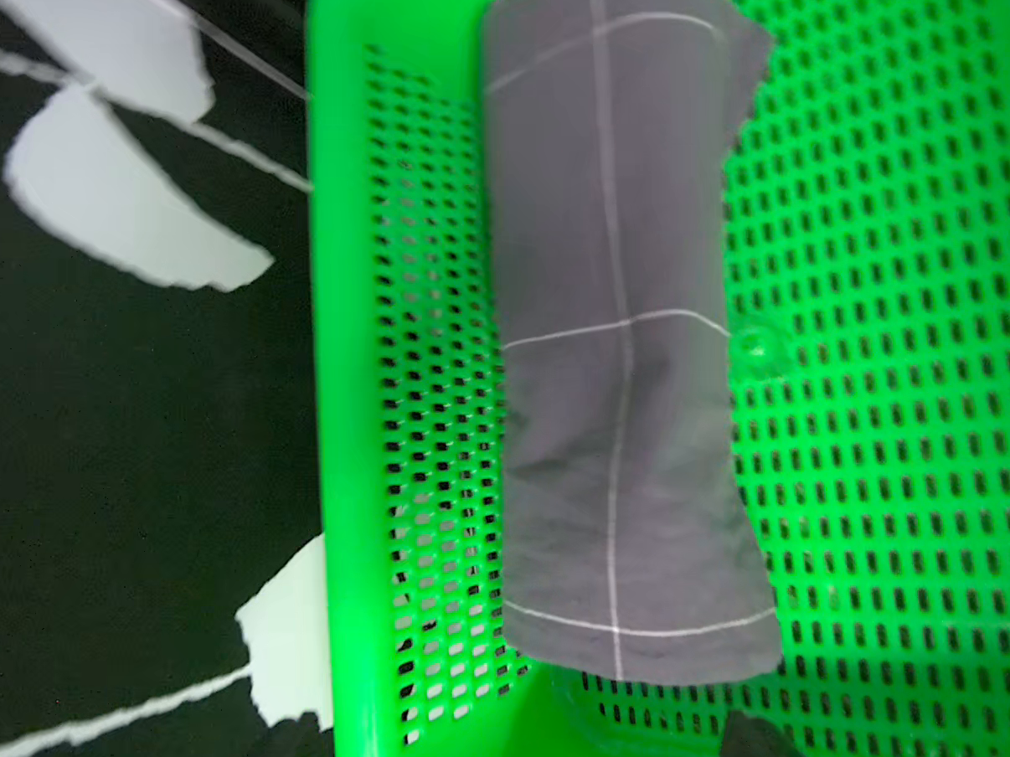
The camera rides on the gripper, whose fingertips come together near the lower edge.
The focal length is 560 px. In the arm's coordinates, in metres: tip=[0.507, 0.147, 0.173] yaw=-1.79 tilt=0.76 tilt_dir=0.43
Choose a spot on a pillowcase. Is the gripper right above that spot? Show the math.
Pillowcase: at (620, 327)
Where the gripper would land: (676, 632)
Offset right in the image ≈ -0.015 m
Offset up in the image ≈ 0.092 m
Image right, in the arm's axes = (cos(yaw), sin(yaw)) = (cos(-1.79), sin(-1.79)) = (-0.217, -0.976)
Image up, in the arm's axes = (-sin(yaw), cos(yaw)) = (0.976, -0.217)
Move = offset right · image right + offset up · image up = -0.015 · (-0.217, -0.976) + 0.092 · (0.976, -0.217) = (0.093, -0.005) m
Goal = tip + move = (0.507, 0.147) + (0.093, -0.005) = (0.600, 0.142) m
Length of the move = √(0.093² + (-0.005)²) = 0.093 m
Lined up (within 0.02 m)? 0.093 ≥ 0.02, so no
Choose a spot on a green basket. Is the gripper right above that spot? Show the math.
Green basket: at (950, 372)
Where the gripper would land: (676, 632)
Offset right in the image ≈ 0.080 m
Offset up in the image ≈ 0.077 m
Image right, in the arm's axes = (cos(yaw), sin(yaw)) = (cos(-1.79), sin(-1.79)) = (-0.217, -0.976)
Image up, in the arm's axes = (-sin(yaw), cos(yaw)) = (0.976, -0.217)
Move = offset right · image right + offset up · image up = 0.080 · (-0.217, -0.976) + 0.077 · (0.976, -0.217) = (0.058, -0.095) m
Goal = tip + move = (0.507, 0.147) + (0.058, -0.095) = (0.565, 0.052) m
Length of the move = √(0.058² + (-0.095)²) = 0.111 m
Lined up (within 0.02 m)? 0.111 ≥ 0.02, so no
